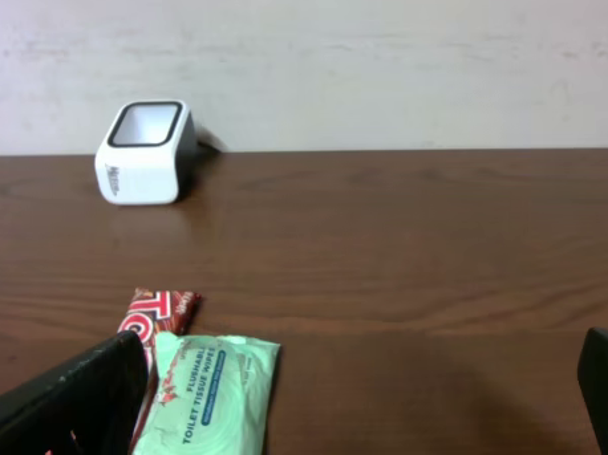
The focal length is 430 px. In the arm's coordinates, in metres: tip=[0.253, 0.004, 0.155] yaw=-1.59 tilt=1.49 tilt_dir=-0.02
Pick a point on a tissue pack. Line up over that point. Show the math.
Tissue pack: at (209, 389)
Going straight down, the gripper lands: below the picture
Gap right in the picture ≈ -0.088 m
Gap up in the picture ≈ 0.095 m
Picture right, in the arm's axes = (cos(yaw), sin(yaw)) = (cos(-1.59), sin(-1.59)) = (-0.019, -1.000)
Picture up, in the arm's axes = (-sin(yaw), cos(yaw)) = (1.000, -0.019)
Move = gap right * picture right + gap up * picture up = -0.088 * (-0.019, -1.000) + 0.095 * (1.000, -0.019) = (0.097, 0.086) m
New position = tip + move = (0.253, 0.004) + (0.097, 0.086) = (0.350, 0.090) m
Distance to move = sqrt(0.097^2 + 0.086^2) = 0.130 m
Lined up already (within 0.02 m)? 0.130 >= 0.02, so no
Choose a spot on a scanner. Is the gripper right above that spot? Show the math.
Scanner: at (145, 151)
Going straight down, the gripper lands: below the picture
Gap right in the picture ≈ -0.230 m
Gap up in the picture ≈ 0.364 m
Picture right, in the arm's axes = (cos(yaw), sin(yaw)) = (cos(-1.59), sin(-1.59)) = (-0.019, -1.000)
Picture up, in the arm's axes = (-sin(yaw), cos(yaw)) = (1.000, -0.019)
Move = gap right * picture right + gap up * picture up = -0.230 * (-0.019, -1.000) + 0.364 * (1.000, -0.019) = (0.368, 0.223) m
New position = tip + move = (0.253, 0.004) + (0.368, 0.223) = (0.621, 0.227) m
Distance to move = sqrt(0.368^2 + 0.223^2) = 0.430 m
Lined up (within 0.02 m)? 0.430 >= 0.02, so no
